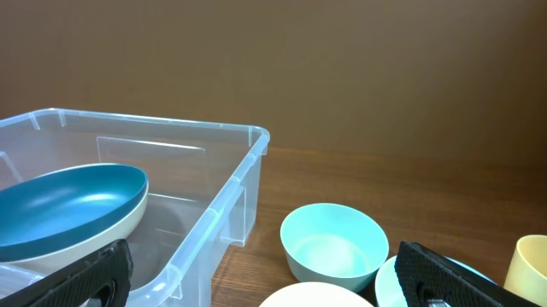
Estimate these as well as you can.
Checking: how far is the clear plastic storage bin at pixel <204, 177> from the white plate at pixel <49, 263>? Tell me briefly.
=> Roughly 20 centimeters.
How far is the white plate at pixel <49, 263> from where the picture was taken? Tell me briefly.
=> Looks like 26 centimeters.
